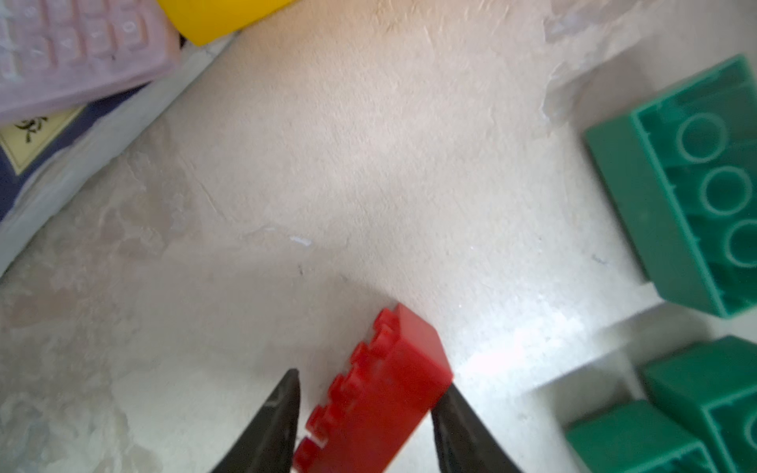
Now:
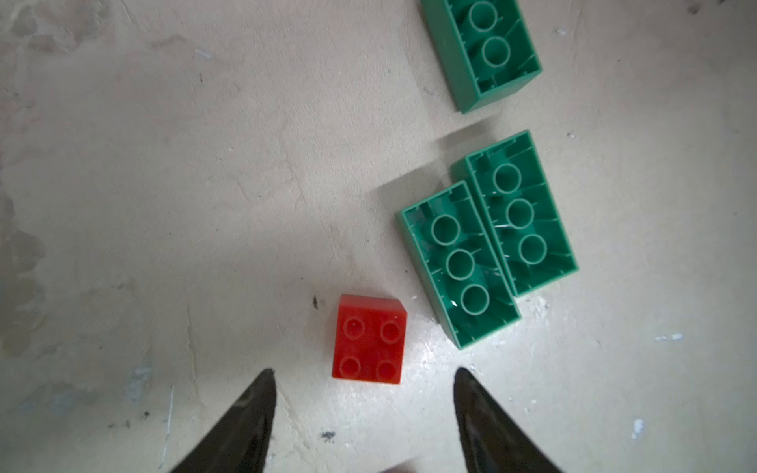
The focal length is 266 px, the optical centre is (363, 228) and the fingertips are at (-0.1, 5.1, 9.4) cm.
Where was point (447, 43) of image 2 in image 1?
[650, 221]
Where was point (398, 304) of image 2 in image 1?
out of view
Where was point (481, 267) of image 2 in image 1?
out of view
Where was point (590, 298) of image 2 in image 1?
out of view
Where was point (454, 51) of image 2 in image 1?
[670, 242]
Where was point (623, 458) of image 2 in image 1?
out of view
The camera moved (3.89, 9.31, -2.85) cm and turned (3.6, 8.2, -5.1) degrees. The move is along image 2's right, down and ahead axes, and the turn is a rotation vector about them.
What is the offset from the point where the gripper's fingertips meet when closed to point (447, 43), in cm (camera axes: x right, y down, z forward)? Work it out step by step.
In image 1: (650, 221)
Lens distortion: small
Without the rotation = (650, 221) rotated by (-3.6, -8.2, 5.1) degrees = (578, 258)
Parallax in y = 258 - 43 = 215 px
Pixels from centre = 258 - 228 = 30 px
Depth = (focal length * move down - pixels from centre * move ahead) / parallax = (266 * 9.31 - 30 * (-2.85)) / 215 = (2476.46 - (-85.5)) / 215 = 2561.96 / 215 = 11.9 cm
Right of the camera ≈ 3.8 cm
Down from the camera ≈ -7.7 cm
Offset = (right, down, depth) - fingertips = (3.8, -7.7, 11.9) - (-0.1, 5.1, 9.4) = (3.9, -12.8, 2.5) cm
Between the fingers? no
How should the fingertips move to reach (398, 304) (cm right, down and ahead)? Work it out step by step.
In image 1: out of view, so can't triangulate
Depth by eye ≈ 13.2 cm
Right of the camera ≈ 1.7 cm
Down from the camera ≈ 3.5 cm
Offset = (right, down, depth) - fingertips = (1.7, 3.5, 13.2) - (-0.1, 5.1, 9.4) = (1.8, -1.6, 3.8) cm
Between the fingers? no
